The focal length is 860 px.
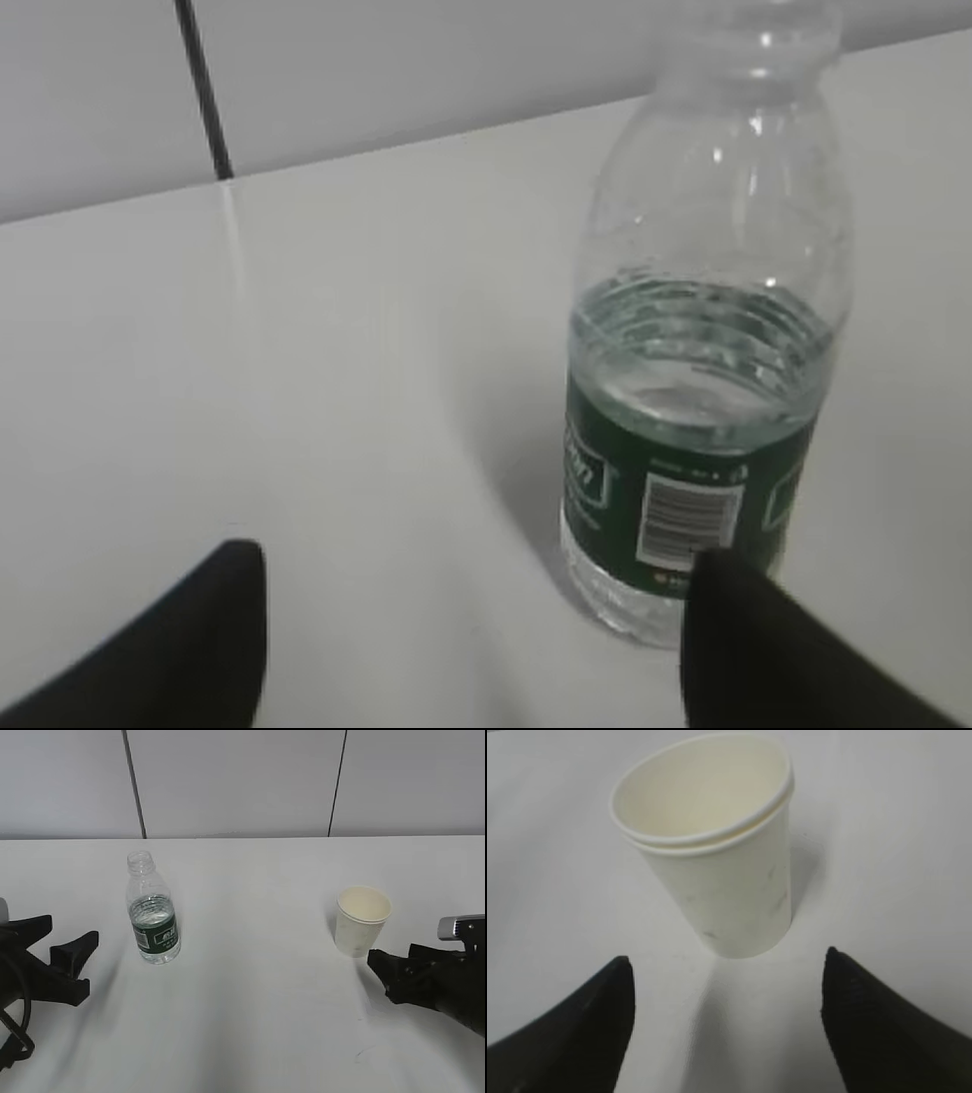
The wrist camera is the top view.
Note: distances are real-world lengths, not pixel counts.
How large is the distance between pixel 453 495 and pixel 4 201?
1.044 feet

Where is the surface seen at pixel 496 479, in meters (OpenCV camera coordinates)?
(0.004, 0.038, 0.284)

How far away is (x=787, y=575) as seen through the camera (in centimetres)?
25.0

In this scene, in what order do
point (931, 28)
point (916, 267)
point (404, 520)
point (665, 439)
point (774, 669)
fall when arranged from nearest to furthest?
point (774, 669)
point (665, 439)
point (404, 520)
point (916, 267)
point (931, 28)

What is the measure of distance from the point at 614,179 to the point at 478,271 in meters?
0.11

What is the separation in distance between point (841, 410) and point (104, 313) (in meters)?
0.30

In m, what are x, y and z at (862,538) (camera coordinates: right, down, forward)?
(0.111, 0.051, 0.261)

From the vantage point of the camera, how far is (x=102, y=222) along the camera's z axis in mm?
434

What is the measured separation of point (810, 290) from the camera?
36.6 centimetres

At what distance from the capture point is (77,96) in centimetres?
42.8

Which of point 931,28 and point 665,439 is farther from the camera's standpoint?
point 931,28

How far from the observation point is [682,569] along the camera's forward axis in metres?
0.21

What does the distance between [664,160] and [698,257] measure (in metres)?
0.30

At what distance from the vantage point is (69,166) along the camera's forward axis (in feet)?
1.47

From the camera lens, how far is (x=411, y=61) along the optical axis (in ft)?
1.58

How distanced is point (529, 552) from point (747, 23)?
43.1cm

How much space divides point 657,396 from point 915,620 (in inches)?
4.43

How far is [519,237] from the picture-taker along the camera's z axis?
40.9cm

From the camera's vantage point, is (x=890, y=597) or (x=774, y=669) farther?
(x=890, y=597)

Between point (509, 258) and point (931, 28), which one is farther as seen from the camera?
point (931, 28)

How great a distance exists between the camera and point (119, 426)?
0.31m

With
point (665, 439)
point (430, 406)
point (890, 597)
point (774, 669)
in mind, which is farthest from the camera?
point (430, 406)

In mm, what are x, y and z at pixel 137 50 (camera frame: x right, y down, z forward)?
(-173, -156, 426)
